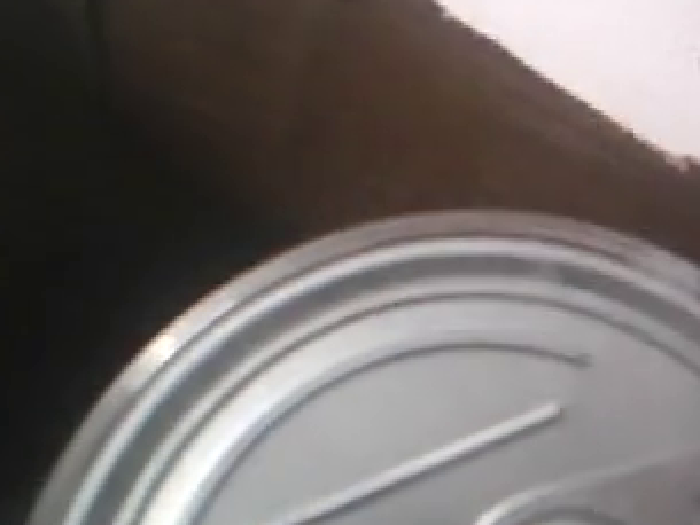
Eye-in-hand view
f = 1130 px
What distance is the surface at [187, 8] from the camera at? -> about 17.6 centimetres
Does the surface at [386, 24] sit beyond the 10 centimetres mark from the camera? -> yes
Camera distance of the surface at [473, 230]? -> about 10.0 centimetres
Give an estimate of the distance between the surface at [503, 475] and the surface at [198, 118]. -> about 12.9 centimetres
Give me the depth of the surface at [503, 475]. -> about 9.1 centimetres
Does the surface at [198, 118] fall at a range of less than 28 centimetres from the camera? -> yes
